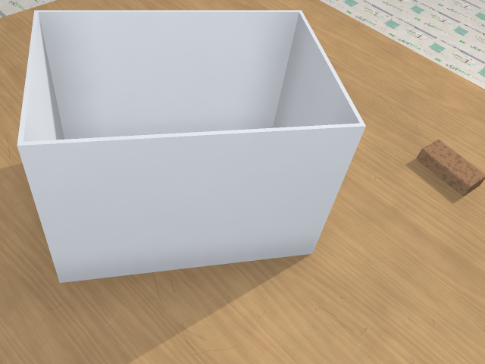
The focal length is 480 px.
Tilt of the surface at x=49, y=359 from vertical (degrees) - 90°
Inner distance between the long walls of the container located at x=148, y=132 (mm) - 136 mm
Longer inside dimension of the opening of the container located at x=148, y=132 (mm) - 200 mm
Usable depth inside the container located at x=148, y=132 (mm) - 143 mm
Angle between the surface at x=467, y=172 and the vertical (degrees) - 90°
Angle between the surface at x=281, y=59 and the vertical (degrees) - 0°
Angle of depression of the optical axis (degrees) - 48°
